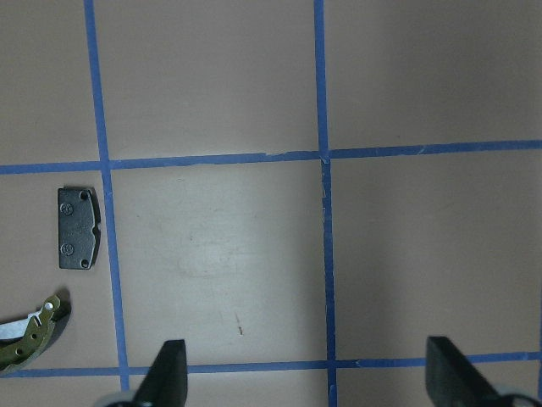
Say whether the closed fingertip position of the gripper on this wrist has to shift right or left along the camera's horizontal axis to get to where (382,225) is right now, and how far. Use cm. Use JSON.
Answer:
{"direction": "right", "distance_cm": 10.8}

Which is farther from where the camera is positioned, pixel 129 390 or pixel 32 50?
pixel 129 390

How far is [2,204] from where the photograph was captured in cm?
43.9

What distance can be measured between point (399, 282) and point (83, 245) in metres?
0.35

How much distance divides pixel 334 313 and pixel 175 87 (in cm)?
30.4

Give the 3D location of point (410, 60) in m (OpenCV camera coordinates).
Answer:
(0.143, -0.151, 0.411)

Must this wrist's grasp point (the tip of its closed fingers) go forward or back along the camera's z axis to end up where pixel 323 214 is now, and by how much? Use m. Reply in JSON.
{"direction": "forward", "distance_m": 0.272}

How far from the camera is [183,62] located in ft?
1.36

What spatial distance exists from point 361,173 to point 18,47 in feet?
1.28

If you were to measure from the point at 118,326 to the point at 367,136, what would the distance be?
0.35 meters

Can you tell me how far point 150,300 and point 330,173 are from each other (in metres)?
0.25

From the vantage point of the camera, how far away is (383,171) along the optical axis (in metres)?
0.42

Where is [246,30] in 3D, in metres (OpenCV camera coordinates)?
(-0.028, -0.183, 0.411)

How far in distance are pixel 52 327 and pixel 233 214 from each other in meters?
0.23

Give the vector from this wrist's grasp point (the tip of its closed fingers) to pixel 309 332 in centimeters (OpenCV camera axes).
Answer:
(2.9, 8.8, 28.9)

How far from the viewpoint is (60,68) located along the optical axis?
0.42 metres

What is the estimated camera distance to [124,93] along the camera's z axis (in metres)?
0.42

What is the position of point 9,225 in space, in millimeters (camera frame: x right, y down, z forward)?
(-297, 23, 441)

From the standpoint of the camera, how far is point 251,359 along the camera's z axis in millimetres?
454

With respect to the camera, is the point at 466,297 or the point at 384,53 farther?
the point at 466,297

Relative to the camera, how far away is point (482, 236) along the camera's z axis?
431 millimetres

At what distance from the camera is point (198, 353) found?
0.46 metres

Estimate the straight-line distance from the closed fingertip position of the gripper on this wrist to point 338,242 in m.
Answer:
0.28

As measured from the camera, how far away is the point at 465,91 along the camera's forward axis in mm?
413

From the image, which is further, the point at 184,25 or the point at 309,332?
the point at 309,332
